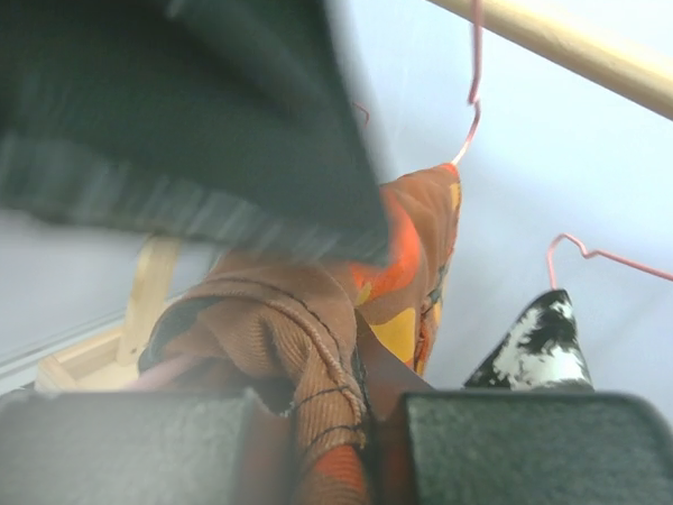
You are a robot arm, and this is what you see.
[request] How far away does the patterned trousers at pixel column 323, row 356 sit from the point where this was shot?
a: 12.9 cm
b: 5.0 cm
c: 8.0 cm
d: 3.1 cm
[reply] c
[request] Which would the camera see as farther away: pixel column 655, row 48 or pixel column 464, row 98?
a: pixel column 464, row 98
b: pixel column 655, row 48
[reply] a
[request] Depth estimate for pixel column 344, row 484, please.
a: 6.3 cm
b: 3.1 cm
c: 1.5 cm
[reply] a
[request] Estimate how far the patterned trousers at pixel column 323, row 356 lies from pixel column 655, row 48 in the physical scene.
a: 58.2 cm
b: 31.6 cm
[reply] a
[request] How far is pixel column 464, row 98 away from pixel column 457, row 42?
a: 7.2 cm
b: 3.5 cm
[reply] a
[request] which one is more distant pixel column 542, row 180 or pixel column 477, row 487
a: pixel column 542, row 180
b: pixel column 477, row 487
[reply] a
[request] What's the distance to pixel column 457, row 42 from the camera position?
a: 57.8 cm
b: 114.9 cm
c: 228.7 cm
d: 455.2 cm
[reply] a
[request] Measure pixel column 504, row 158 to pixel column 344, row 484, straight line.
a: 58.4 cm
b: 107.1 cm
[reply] a
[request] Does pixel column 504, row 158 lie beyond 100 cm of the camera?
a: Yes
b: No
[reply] b
